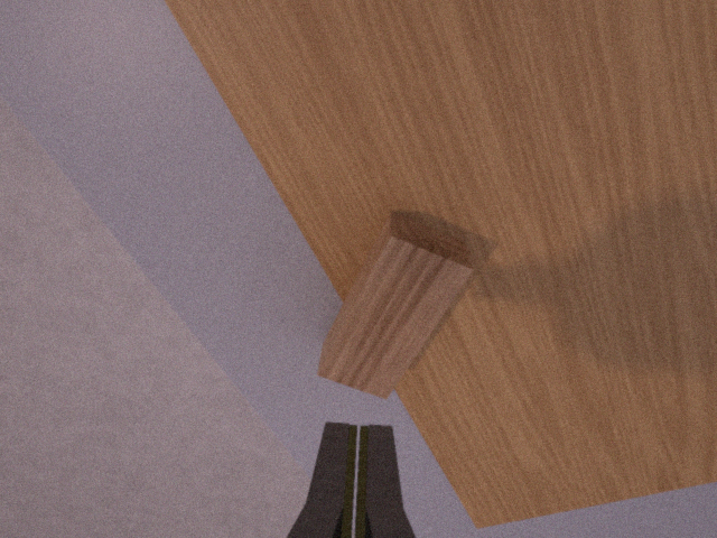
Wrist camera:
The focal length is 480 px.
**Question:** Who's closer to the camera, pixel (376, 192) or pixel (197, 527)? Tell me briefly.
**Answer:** Looking at pixel (376, 192) and pixel (197, 527), what sits nearer the lens is pixel (376, 192).

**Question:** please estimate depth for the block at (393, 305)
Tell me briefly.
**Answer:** The distance from the camera to the block at (393, 305) is 17.6 cm.

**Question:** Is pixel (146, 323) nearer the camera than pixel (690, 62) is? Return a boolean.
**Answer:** False

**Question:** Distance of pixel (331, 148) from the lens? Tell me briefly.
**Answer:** The z-distance from the camera to pixel (331, 148) is 16.7 cm.

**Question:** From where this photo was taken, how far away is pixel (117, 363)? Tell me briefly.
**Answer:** Measured from the camera, pixel (117, 363) is 136.3 cm away.

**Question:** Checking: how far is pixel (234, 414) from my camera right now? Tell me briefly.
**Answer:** Measured from the camera, pixel (234, 414) is 144.7 cm away.

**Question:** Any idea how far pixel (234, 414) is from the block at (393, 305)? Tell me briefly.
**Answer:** The straight-line distance between pixel (234, 414) and the block at (393, 305) is 139.7 cm.

